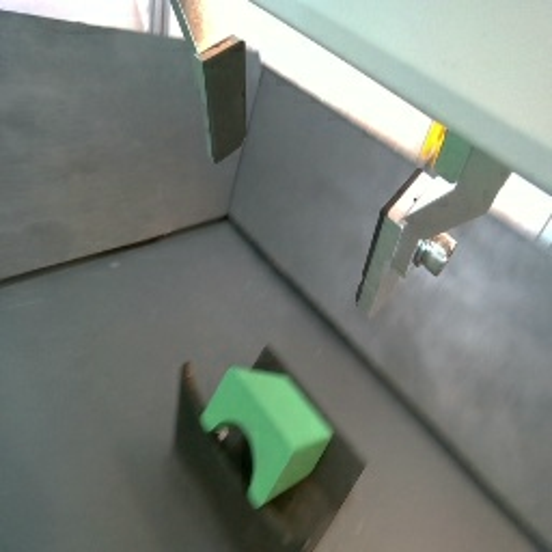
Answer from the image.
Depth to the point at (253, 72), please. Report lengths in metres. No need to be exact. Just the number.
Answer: 0.58
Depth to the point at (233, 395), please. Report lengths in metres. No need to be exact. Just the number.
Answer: 0.22
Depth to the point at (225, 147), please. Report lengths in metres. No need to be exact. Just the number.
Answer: 0.16
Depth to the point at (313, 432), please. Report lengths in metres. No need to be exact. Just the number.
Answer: 0.25
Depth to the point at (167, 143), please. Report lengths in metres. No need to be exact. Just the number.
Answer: 0.46
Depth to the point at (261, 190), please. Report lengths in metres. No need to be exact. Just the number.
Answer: 0.52
